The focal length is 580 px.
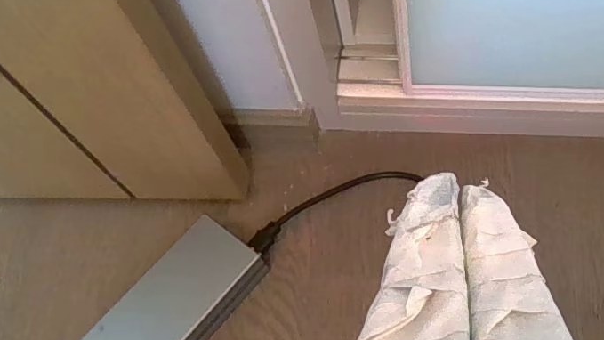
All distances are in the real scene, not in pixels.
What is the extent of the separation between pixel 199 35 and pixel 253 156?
0.224 metres

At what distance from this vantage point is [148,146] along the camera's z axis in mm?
698

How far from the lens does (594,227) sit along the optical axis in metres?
0.710

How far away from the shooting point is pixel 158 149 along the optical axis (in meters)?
0.699

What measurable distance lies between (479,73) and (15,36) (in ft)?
1.648

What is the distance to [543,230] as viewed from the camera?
0.721 metres

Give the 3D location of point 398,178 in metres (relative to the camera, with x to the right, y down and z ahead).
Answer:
(0.135, 0.012, 0.803)

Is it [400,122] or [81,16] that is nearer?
[81,16]

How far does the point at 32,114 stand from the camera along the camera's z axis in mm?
666

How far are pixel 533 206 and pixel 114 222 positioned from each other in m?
0.576

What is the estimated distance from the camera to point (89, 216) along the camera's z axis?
86.2cm

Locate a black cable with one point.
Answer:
(332, 190)

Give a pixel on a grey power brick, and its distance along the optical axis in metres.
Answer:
[175, 305], 0.706 metres

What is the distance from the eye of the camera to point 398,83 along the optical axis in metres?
0.799

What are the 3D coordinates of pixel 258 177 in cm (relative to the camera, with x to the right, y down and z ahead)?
(-5.8, 1.2, 84.5)

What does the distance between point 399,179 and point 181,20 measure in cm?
33.8

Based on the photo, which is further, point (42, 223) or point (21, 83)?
point (42, 223)

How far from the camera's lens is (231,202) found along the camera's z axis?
833 millimetres
